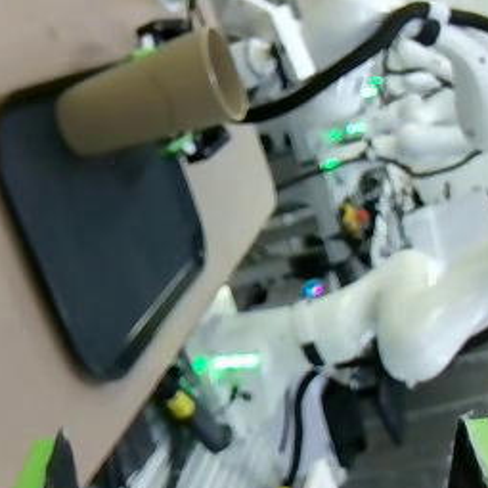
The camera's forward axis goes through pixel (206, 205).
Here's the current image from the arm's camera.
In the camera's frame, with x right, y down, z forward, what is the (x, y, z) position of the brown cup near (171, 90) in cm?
(-2.9, -9.6, 57.3)
